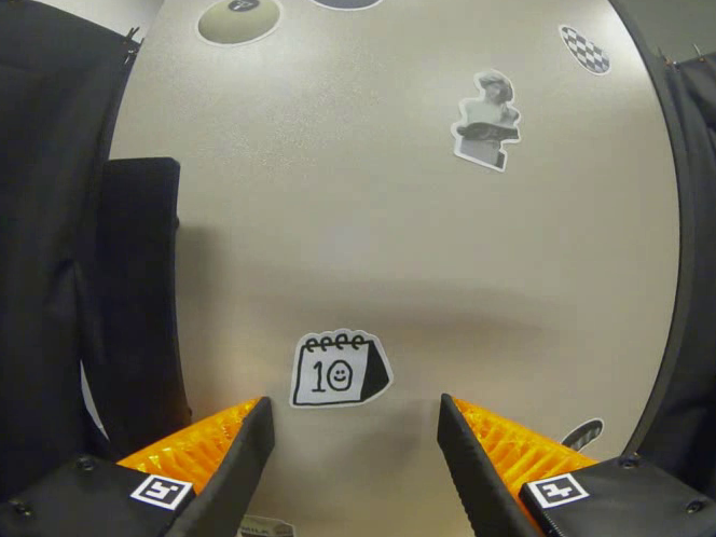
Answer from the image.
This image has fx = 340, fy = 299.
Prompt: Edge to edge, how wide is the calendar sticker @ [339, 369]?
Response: 4.3 cm

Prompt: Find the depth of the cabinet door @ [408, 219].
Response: 14.7 cm

